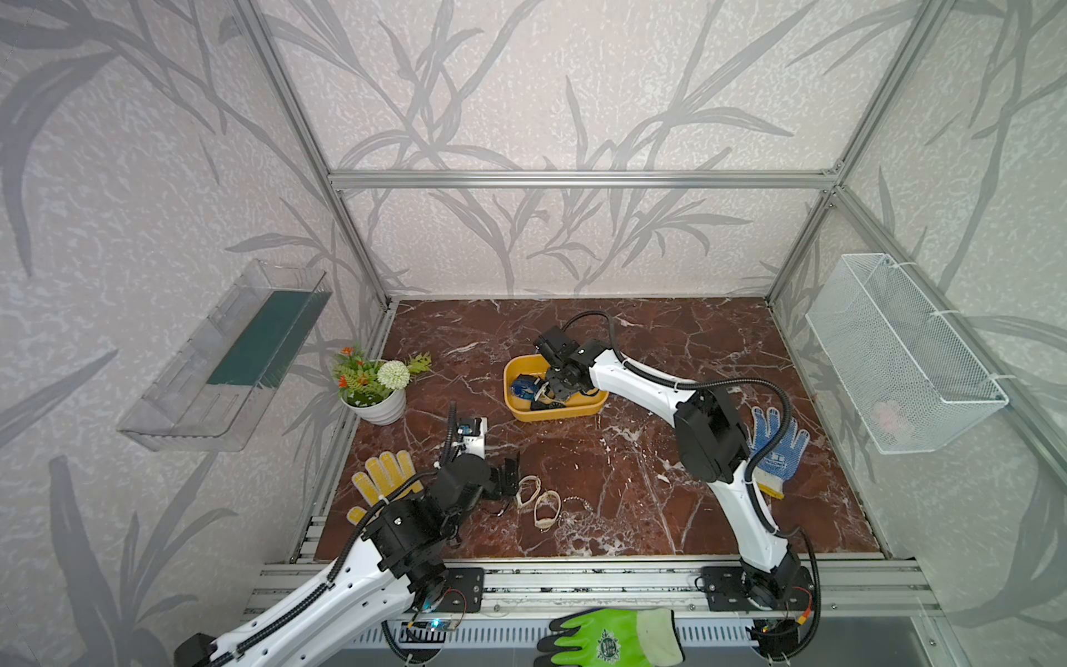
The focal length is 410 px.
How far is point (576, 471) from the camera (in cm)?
90.1
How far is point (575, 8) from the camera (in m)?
0.733
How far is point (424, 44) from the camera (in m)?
0.772
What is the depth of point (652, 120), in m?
0.889
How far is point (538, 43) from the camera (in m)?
0.775
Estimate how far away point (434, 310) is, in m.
1.218
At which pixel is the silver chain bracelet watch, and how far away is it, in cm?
(587, 505), 84.4 cm
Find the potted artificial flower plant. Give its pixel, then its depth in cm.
(375, 393), 90.1 cm
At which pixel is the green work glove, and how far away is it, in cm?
(595, 637), 69.0 cm
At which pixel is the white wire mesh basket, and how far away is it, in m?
(898, 383), 0.799 m
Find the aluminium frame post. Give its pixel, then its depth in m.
(260, 30), 0.731 m
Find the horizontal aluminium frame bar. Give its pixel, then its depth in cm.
(789, 179), 95.6 cm
